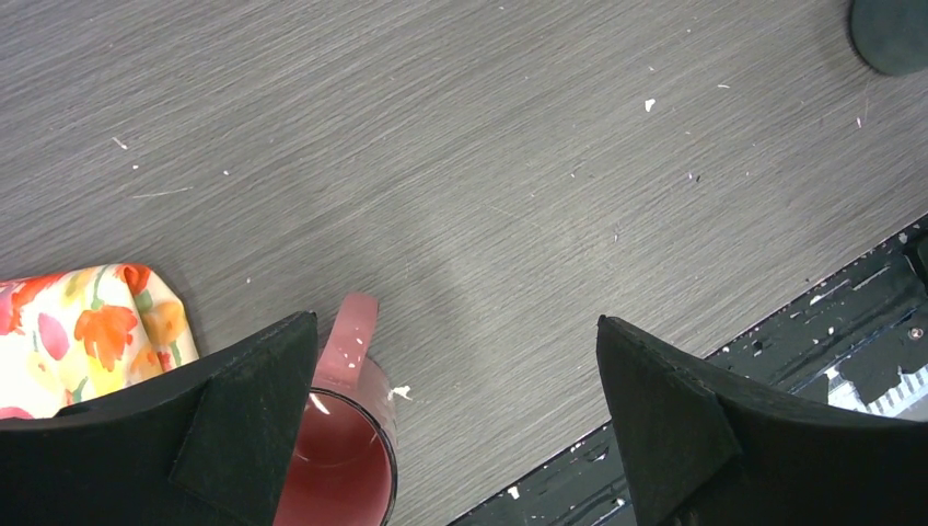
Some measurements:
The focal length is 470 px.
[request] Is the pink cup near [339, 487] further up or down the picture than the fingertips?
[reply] down
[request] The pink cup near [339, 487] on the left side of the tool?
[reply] yes
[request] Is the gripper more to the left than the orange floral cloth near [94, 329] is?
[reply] no
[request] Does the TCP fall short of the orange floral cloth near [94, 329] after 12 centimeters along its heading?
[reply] no
